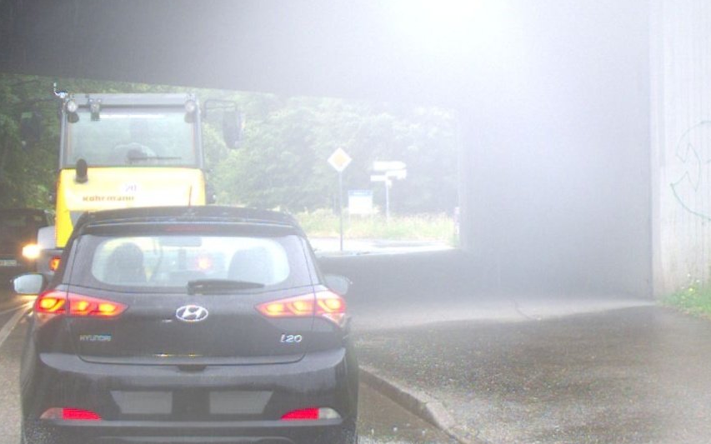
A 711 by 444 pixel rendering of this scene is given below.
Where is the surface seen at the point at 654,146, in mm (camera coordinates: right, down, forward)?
(3865, -973, 37046)

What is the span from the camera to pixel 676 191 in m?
34.5

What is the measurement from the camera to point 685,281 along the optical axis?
1354 inches

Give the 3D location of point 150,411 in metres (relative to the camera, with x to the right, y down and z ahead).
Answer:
(-0.99, 0.91, 13.71)

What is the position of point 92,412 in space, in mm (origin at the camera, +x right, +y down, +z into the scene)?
(-1270, 914, 13749)

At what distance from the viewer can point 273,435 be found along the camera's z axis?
1374 centimetres

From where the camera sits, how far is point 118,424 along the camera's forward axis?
13751 millimetres

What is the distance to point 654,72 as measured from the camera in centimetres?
3681

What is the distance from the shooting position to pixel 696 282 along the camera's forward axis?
34235mm

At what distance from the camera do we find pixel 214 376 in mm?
13758

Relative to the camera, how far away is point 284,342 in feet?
45.3

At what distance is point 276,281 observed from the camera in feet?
45.5
